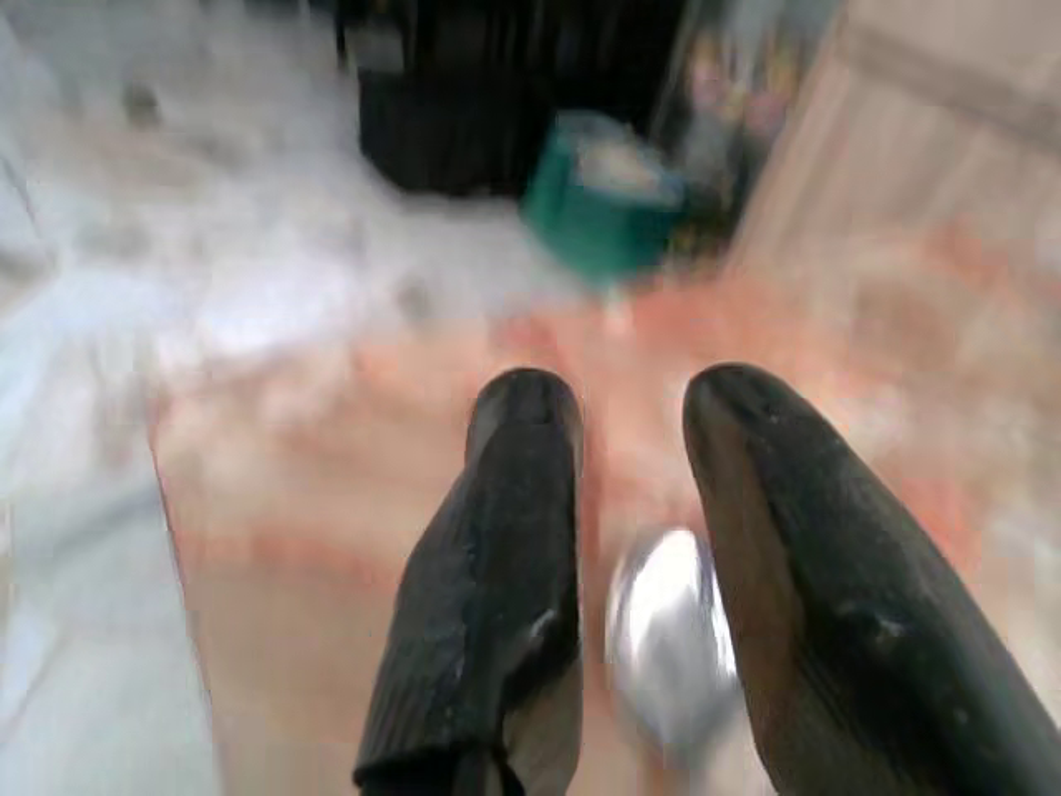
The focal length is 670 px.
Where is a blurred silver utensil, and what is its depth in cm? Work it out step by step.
Location: (672, 645)
Edge pixels: (640, 533), (694, 762)
Apparent span = √((694 - 640)² + (762 - 533)²) = 235 px
Physical span ≈ 6.9 cm
Depth = focal length · physical span / apparent span = 670 · 6.9 / 235 = 19.7 cm
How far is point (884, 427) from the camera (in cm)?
29.6
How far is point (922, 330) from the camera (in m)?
0.367
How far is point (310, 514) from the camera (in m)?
0.203
